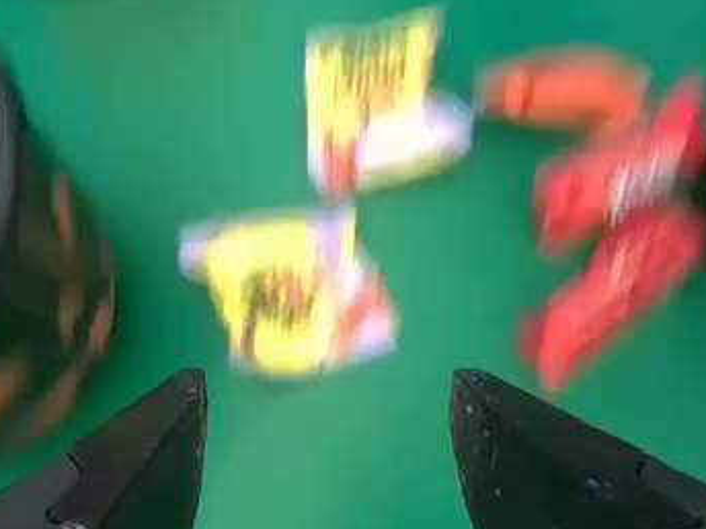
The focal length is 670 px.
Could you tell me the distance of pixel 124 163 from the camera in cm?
33.2

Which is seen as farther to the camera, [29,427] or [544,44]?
[544,44]

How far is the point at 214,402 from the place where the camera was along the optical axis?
28.5cm

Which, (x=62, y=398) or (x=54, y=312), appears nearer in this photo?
(x=54, y=312)

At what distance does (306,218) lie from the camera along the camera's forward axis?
31.6 cm

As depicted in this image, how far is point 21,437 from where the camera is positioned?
0.235 m

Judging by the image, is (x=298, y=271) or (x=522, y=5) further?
(x=522, y=5)

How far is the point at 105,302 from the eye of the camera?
0.849 feet

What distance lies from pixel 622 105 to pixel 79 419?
0.912ft

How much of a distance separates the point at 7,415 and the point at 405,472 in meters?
0.156

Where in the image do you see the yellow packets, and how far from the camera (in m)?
(292, 292), 0.284 m

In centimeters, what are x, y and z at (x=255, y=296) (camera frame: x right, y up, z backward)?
(-4.3, -1.4, -28.4)

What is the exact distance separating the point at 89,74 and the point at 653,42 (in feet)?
0.937

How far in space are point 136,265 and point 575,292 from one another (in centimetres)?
19.5

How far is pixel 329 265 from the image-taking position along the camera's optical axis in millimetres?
290

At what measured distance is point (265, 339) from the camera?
0.281 m

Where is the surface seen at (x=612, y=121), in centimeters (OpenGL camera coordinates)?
(11.2, 6.2, -31.5)

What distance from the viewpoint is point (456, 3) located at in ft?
1.173
